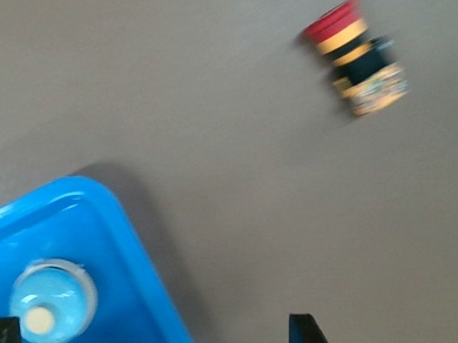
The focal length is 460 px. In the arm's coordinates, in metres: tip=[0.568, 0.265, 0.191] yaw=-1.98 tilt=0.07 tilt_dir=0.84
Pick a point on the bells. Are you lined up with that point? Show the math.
Bells: pixel (53, 302)
Going straight down, the gripper lands at: (184, 210)
Gap right in the picture ≈ -0.094 m
Gap up in the picture ≈ -0.059 m
Picture right, in the arm's axes = (cos(yaw), sin(yaw)) = (cos(-1.98), sin(-1.98)) = (-0.398, -0.917)
Picture up, in the arm's axes = (-sin(yaw), cos(yaw)) = (0.917, -0.398)
Move = gap right × picture right + gap up × picture up = -0.094 × (-0.398, -0.917) + (-0.059) × (0.917, -0.398) = (-0.017, 0.110) m
Target = tip + move = (0.568, 0.265) + (-0.017, 0.110) = (0.551, 0.375) m
Length of the move = √((-0.017)² + 0.110²) = 0.111 m
Lined up (within 0.02 m)? 0.111 ≥ 0.02, so no
